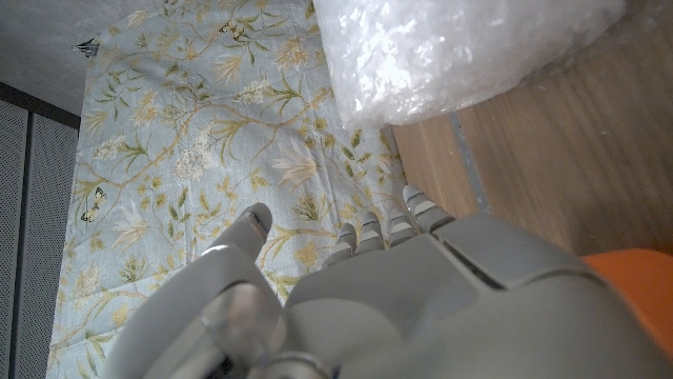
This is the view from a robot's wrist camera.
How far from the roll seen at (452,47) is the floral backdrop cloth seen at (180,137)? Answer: about 67.8 cm
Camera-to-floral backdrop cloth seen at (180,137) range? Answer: about 59.7 cm
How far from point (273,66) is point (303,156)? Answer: about 26.7 cm
